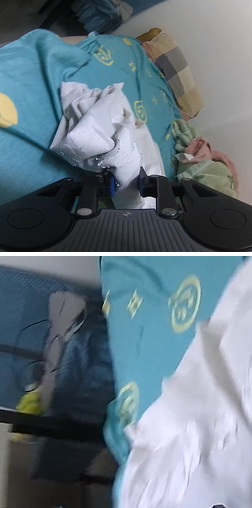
- Report the depth value at the blue chair at <16, 339>. No need to be exact. Answer in a sentence.
- Seen from the camera, the blue chair at <16, 339> lies at a depth of 1497 millimetres.
- Along the viewing direction, how far away is the surface at <61, 292>? No need to be exact. Answer in a sentence.
- The range from the camera to the surface at <61, 292> is 1338 millimetres.
- which is nearer, the surface at <43, 314> or the surface at <168, 355>
Answer in a sentence.
- Of the surface at <43, 314> and the surface at <168, 355>, the camera is closer to the surface at <168, 355>.
- What's the distance between the surface at <43, 314> and the blue chair at <16, 339>? No need to be exact. Answer in a sentence.
- The distance separating the surface at <43, 314> and the blue chair at <16, 339> is roughly 177 millimetres.
